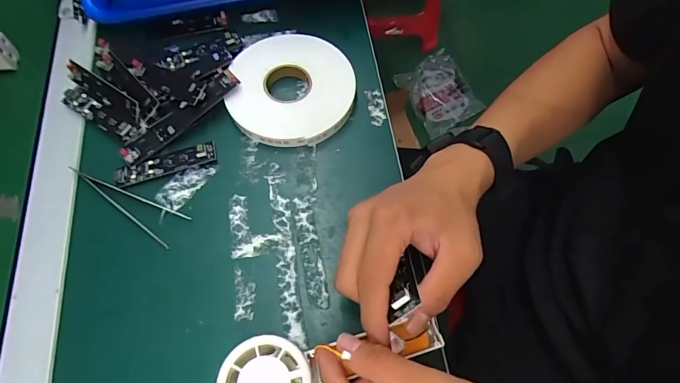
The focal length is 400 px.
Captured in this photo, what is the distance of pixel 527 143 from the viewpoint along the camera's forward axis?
0.363 m

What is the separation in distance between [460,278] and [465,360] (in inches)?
9.90

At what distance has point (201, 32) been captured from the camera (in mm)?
429

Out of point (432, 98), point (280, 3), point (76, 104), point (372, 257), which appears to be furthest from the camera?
point (432, 98)

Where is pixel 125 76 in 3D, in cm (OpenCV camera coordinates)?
(-21.3, -11.5, 39.8)

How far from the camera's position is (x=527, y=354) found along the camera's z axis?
449mm

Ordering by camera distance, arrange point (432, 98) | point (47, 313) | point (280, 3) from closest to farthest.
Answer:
point (47, 313), point (280, 3), point (432, 98)

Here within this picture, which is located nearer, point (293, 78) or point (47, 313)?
point (47, 313)

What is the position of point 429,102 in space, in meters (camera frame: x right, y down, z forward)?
(0.294, -0.292, 1.312)

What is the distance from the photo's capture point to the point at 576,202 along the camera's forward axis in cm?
42.5

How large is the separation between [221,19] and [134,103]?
136 millimetres

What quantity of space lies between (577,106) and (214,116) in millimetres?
344

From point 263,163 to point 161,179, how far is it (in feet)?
0.306

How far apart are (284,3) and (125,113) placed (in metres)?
0.207

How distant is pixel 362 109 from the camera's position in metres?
0.397

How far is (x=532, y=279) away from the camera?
466mm

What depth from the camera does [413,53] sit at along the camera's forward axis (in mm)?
1409

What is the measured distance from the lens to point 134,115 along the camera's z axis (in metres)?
0.381

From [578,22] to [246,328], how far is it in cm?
228.2

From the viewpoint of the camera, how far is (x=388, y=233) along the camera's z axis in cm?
26.1

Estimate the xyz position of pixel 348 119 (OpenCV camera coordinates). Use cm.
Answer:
(0.8, -7.0, 39.0)

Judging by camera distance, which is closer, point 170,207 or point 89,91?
point 170,207

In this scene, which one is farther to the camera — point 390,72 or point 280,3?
point 390,72
